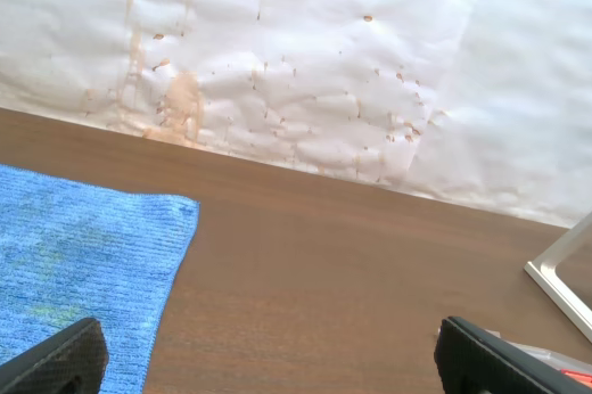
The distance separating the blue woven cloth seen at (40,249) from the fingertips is 12 inches.
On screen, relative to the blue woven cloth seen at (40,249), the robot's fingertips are lower.
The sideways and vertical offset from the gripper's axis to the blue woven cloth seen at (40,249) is 8 inches left and 4 inches down.
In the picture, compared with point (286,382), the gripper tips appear higher.
